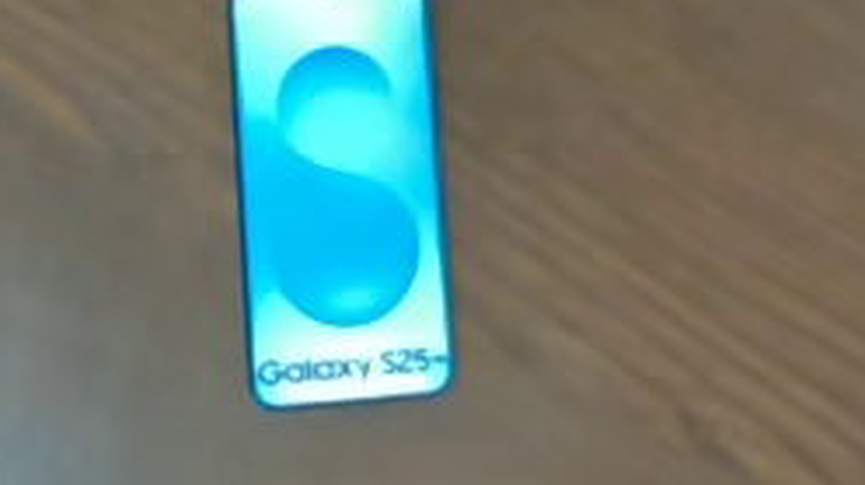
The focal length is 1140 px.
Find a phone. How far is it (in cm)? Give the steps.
Pixel: (340, 179)
Opposite edges: (237, 192), (442, 178)
Size in pixels = √((442 - 237)² + (192 - 178)²) = 205 px
Real size ≈ 7.7 cm
Depth = focal length · real size / size in pixels = 1140 · 7.7 / 205 = 42.8 cm
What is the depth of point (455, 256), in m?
0.431
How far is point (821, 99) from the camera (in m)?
0.464
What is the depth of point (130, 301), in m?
0.409
